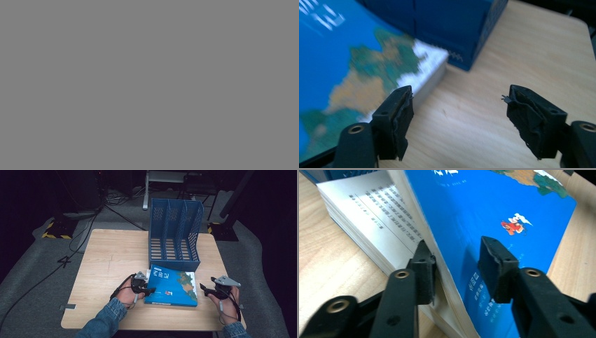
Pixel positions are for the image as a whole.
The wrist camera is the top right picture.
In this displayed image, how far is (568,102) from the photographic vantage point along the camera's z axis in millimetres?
199

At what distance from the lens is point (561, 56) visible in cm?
26.2

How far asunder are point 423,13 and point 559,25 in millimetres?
318

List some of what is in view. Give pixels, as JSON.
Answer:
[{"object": "book", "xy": [333, 70]}]

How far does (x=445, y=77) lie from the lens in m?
0.20

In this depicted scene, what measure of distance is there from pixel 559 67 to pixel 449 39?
0.19m

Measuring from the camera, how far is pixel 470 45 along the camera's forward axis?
0.602 feet

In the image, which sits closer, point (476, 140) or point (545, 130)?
point (545, 130)

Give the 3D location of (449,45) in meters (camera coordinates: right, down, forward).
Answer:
(0.004, -0.049, 0.197)

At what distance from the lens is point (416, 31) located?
0.20m

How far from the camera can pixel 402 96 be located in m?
0.08

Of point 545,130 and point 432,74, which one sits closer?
point 545,130

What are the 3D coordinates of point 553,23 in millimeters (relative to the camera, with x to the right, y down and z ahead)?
(237, -135, 337)

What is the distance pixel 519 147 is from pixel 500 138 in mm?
20

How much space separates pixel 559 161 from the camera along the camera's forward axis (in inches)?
5.64

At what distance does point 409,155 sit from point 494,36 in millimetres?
234

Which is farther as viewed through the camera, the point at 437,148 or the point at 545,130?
the point at 437,148

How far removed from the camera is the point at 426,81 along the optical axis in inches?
5.73
